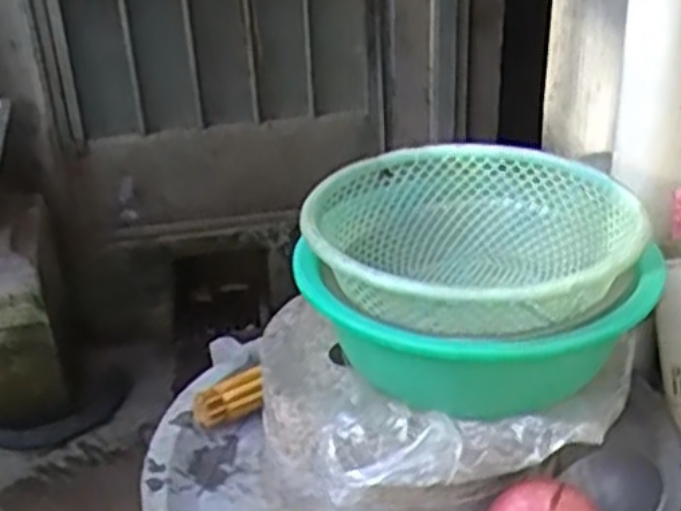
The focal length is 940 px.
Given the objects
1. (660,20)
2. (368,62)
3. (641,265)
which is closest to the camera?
(641,265)

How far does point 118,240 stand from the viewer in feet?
8.025

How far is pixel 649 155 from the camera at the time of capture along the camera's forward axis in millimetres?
974

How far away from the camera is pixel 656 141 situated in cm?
96.4

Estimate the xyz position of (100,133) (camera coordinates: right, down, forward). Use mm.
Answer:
(-569, -288, 2227)

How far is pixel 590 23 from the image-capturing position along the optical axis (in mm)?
1220

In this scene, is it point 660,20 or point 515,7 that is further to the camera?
point 515,7

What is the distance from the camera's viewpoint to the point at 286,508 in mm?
937

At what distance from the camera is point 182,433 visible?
1034 mm

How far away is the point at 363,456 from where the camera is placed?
81.4 centimetres

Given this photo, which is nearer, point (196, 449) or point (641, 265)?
point (641, 265)

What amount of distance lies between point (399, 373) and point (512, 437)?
5.03 inches

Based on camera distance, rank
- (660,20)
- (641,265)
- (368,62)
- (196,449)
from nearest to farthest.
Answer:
(641,265) → (660,20) → (196,449) → (368,62)

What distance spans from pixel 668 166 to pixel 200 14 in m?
1.428

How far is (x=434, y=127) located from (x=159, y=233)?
77.3 centimetres

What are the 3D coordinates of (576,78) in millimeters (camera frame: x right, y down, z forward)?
(323, -242, 1276)

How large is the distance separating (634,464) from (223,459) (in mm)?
428

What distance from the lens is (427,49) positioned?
7.495ft

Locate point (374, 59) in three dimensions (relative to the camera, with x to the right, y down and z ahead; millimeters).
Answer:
(82, -475, 2278)

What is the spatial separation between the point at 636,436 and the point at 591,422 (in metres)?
0.164

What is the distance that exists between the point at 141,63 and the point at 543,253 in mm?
1531

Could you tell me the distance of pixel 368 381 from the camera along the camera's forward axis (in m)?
0.885

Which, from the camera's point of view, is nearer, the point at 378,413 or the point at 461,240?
the point at 378,413
